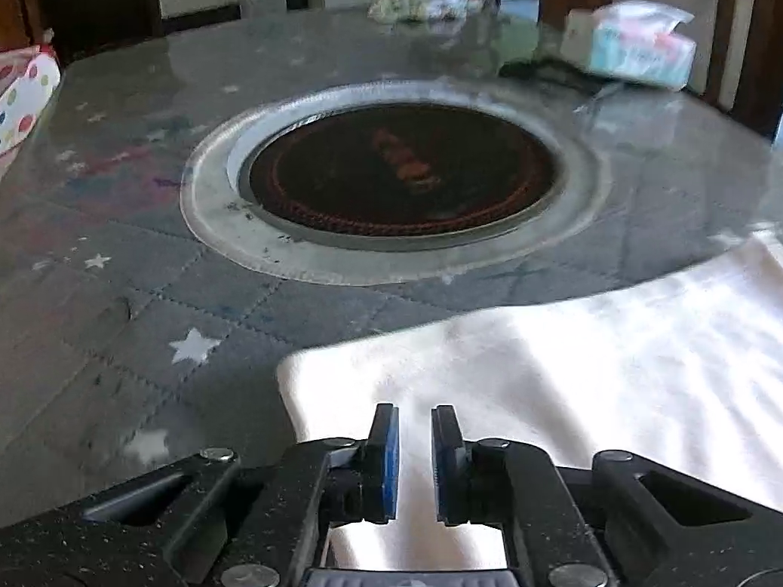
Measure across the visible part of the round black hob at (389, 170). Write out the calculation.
True span ≈ 22.7 cm
Edge pixels: (245, 174), (556, 166)
Span in pixels = sqrt((556 - 245)^2 + (174 - 166)^2) = 311 px
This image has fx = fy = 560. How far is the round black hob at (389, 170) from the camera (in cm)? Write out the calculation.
Distance from the camera = focal length * true span / span in pixels = 560 * 22.7 / 311 = 40.9 cm
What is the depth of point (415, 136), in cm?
43.7
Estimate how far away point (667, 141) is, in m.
0.434
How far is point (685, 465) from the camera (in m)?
0.189
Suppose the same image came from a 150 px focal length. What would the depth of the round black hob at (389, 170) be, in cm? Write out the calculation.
Distance from the camera = focal length * true span / span in pixels = 150 * 22.7 / 311 = 10.9 cm
